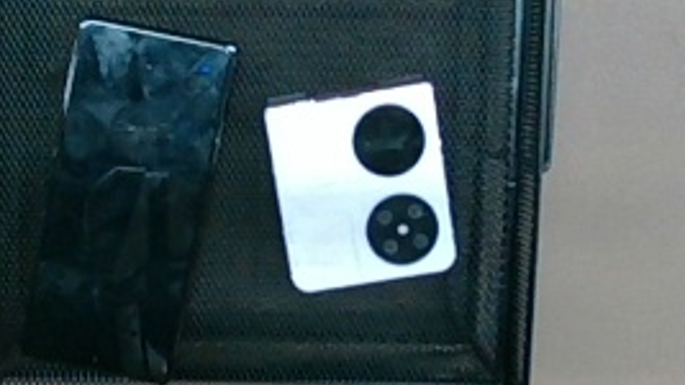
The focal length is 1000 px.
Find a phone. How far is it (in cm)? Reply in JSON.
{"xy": [144, 98], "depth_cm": 43.6}
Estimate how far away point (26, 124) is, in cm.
45.1
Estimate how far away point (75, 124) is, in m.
0.439
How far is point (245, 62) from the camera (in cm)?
57.1
